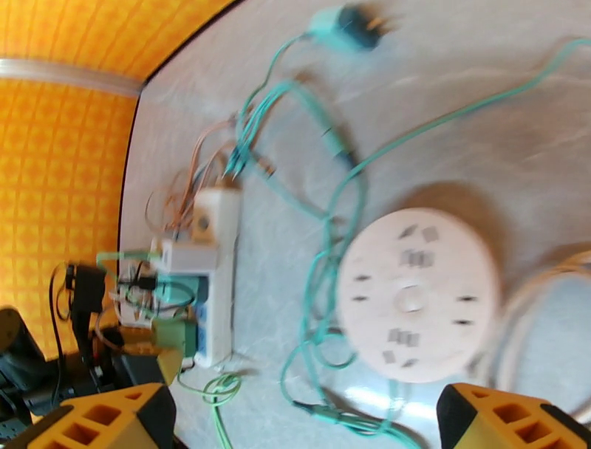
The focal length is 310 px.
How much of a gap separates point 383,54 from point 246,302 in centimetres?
25.9

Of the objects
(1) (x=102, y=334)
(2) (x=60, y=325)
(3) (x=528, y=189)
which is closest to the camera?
(3) (x=528, y=189)

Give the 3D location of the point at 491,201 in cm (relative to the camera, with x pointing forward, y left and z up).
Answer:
(16.1, -11.2, 2.4)

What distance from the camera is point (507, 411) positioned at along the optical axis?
66 mm

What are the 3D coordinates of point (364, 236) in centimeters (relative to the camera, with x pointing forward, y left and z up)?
(18.6, -3.6, 0.3)

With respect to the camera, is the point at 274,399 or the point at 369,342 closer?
the point at 369,342

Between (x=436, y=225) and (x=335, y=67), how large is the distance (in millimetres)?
170

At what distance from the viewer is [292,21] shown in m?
0.277

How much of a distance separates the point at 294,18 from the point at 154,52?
425mm

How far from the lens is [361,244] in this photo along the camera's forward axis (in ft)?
0.614

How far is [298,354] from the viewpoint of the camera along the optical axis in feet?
0.835

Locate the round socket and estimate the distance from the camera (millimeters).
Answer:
(417, 295), 162 millimeters

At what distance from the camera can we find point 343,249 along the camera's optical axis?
0.753 ft

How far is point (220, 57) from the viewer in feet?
1.208

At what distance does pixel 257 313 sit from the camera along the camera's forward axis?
290 mm

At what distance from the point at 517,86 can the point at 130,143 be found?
77.9cm

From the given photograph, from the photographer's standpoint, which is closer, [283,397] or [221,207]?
[283,397]

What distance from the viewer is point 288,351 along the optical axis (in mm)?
262
